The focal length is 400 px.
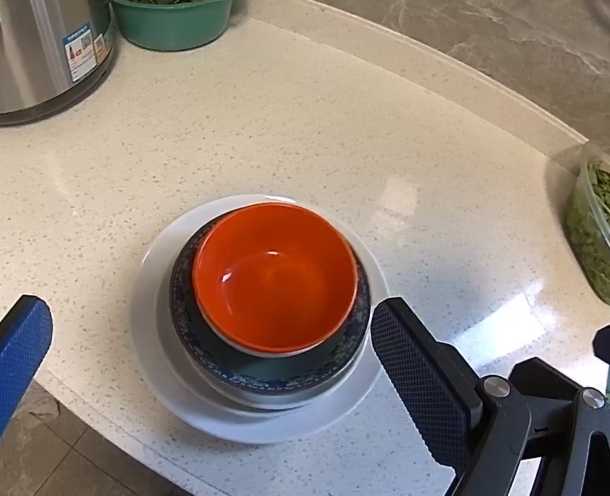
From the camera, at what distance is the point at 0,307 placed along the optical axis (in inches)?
12.33

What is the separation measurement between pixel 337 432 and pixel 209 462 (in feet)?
0.383

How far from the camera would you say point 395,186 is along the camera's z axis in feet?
1.653

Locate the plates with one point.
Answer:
(177, 381)

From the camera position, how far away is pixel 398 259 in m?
0.449

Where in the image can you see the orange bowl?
(274, 275)

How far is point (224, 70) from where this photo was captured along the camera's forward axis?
0.551 metres

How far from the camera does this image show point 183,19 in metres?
0.511

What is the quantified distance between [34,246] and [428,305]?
437mm

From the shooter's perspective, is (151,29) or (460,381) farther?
(151,29)

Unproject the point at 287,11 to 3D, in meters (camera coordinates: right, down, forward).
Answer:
(-0.015, -0.415, 0.616)

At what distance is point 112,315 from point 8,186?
0.225 metres

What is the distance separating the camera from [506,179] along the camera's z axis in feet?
1.866

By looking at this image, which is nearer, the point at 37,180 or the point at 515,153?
the point at 37,180

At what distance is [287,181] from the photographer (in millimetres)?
465

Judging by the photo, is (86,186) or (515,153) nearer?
(86,186)

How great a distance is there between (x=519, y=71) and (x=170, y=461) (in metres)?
0.700

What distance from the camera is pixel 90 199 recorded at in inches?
15.75

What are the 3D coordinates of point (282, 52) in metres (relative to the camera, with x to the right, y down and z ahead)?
(-0.029, -0.324, 0.606)
